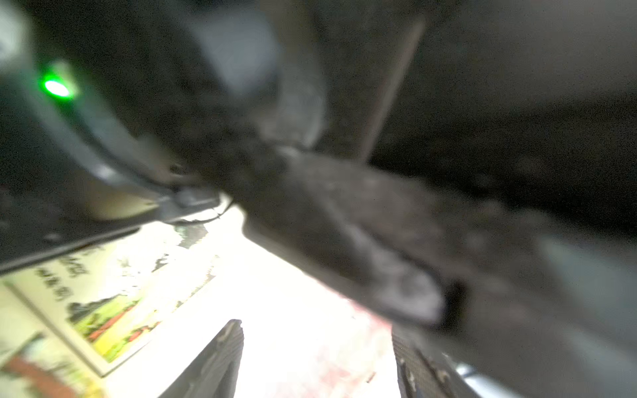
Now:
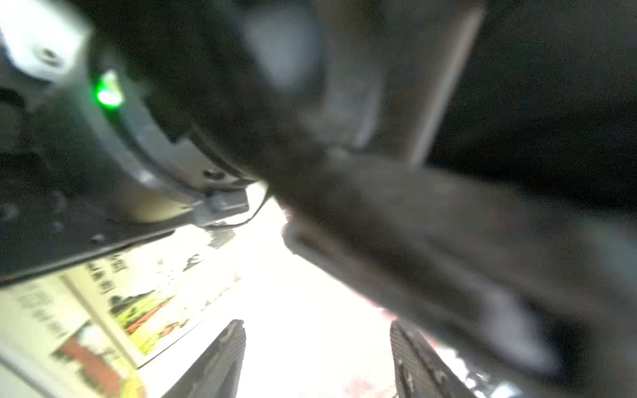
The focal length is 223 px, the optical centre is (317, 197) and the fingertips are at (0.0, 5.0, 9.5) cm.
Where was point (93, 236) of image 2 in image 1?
[45, 236]
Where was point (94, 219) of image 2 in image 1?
[46, 217]
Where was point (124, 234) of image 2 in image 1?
[82, 233]
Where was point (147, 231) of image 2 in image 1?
[108, 229]
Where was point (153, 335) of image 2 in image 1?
[119, 341]
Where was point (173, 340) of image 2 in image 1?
[142, 344]
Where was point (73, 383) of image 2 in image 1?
out of view
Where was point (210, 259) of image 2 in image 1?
[181, 259]
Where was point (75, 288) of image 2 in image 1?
[25, 297]
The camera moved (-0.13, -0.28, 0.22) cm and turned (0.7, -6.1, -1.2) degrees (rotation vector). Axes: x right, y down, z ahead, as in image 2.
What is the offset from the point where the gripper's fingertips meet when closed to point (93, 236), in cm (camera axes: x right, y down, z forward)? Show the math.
Match in image 1: (45, 236)
Lens distortion: small
With the camera's turn undone = (45, 236) rotated by (-0.7, 6.1, 1.2) degrees = (96, 229)
Disparity in y = 229 - 236 = -7 px, too small to triangulate
Depth ~ 7.5 cm
Right of the camera = (x - centre x) * depth / focal length = (93 - 317) * 7.5 / 223 = -7.5 cm
Down from the camera = (y - centre y) * depth / focal length = (236 - 197) * 7.5 / 223 = 1.3 cm
Offset = (right, down, depth) - fingertips = (-7.5, 1.3, 7.5) - (0.0, 5.0, 9.5) = (-7.5, -3.7, -2.0) cm
Between the fingers? no
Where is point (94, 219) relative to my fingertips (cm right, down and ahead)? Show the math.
Match in image 1: (46, 217)
Lens distortion: small
With the camera's turn undone = (46, 217) rotated by (-0.7, 6.1, 1.2) degrees = (98, 213)
Disparity in y = 213 - 219 = -6 px, too small to triangulate
Depth ~ 7.6 cm
Right of the camera = (x - centre x) * depth / focal length = (94 - 317) * 7.6 / 223 = -7.6 cm
Down from the camera = (y - centre y) * depth / focal length = (219 - 197) * 7.6 / 223 = 0.7 cm
Offset = (right, down, depth) - fingertips = (-7.6, 0.7, 7.6) - (0.0, 5.0, 9.5) = (-7.6, -4.3, -1.9) cm
Between the fingers? no
